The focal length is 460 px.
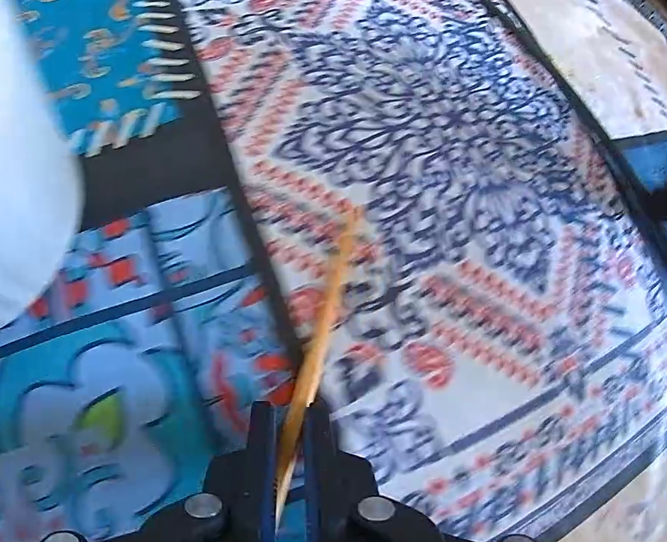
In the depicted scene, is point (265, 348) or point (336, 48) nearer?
point (265, 348)

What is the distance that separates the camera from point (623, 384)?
15.6 cm

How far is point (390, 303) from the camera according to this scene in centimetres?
14.4

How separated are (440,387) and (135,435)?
93mm

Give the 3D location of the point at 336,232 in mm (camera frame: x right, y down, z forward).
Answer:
(1, -13, 148)

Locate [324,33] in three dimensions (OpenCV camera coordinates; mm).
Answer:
(-2, -101, 177)

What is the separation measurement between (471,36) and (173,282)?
179 mm

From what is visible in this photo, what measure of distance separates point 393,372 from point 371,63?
12.3 centimetres

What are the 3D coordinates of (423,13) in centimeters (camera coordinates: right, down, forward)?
(4.6, -12.5, 19.7)

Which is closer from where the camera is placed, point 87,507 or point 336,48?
point 87,507

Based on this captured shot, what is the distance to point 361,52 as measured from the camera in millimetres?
178

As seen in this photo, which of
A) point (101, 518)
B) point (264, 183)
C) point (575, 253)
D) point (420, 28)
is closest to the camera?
point (101, 518)

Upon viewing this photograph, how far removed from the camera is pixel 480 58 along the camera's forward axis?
0.194m

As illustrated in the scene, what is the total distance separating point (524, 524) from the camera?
130 millimetres

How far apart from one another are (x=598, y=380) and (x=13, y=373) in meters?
0.203

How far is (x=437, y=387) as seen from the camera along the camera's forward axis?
138 mm

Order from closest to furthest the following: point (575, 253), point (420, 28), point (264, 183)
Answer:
point (264, 183) → point (575, 253) → point (420, 28)

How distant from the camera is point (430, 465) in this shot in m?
0.130

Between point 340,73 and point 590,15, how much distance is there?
21.1cm

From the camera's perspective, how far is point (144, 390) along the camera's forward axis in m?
0.119

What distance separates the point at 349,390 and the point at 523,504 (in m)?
0.074

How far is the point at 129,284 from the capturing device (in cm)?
12.7

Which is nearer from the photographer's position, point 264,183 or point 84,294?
point 84,294
